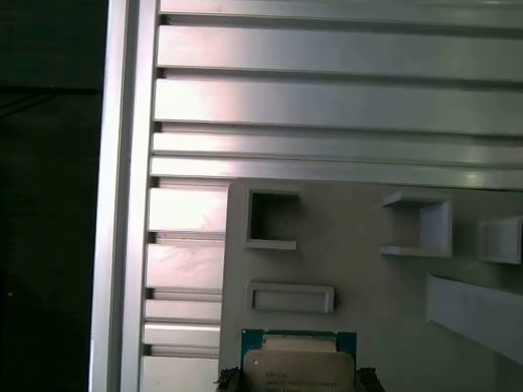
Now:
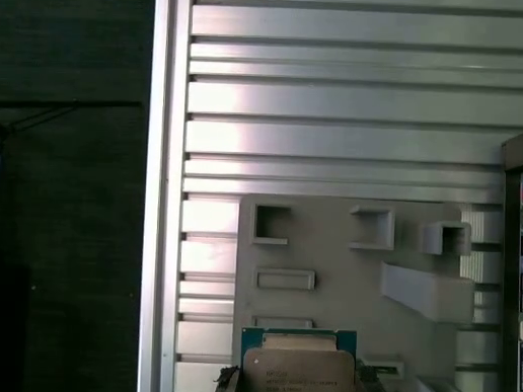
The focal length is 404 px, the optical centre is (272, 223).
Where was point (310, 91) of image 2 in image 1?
[325, 38]
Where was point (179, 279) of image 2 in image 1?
[145, 296]
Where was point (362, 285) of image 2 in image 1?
[399, 305]
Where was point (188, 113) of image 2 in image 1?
[157, 69]
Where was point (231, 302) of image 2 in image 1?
[216, 329]
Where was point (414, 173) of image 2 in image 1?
[468, 151]
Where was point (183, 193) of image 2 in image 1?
[151, 178]
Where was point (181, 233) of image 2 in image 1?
[148, 233]
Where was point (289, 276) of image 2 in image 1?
[297, 293]
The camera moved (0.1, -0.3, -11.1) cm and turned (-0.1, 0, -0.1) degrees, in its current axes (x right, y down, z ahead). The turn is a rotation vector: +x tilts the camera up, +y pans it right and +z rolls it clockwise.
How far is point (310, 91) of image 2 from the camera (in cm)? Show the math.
Match in image 1: (325, 38)
Lens distortion: small
With the camera's turn undone = (325, 38) rotated by (0.1, 0, 0.1) degrees = (325, 37)
Parallax in y = 37 - 91 = -54 px
Pixels from centre = 37 - 223 = -186 px
Depth = (focal length * move down - pixels from centre * move ahead) / parallax = (404 * (-0.3) - (-186) * (-11.1)) / (-54) = (-121.2 - 2064.6) / (-54) = -2185.8 / (-54) = 40.5 cm
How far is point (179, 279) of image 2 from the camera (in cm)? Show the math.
Match in image 1: (145, 296)
Lens distortion: small
With the camera's turn undone = (145, 296) rotated by (0.1, 0, 0.1) degrees = (145, 295)
Parallax in x = 145 - 179 = -34 px
Pixels from centre = 145 - 272 = -127 px
Depth = (focal length * move right - pixels from centre * move ahead) / parallax = (404 * 0.1 - (-127) * (-11.1)) / (-34) = (40.4 - 1409.7) / (-34) = -1369.3 / (-34) = 40.3 cm
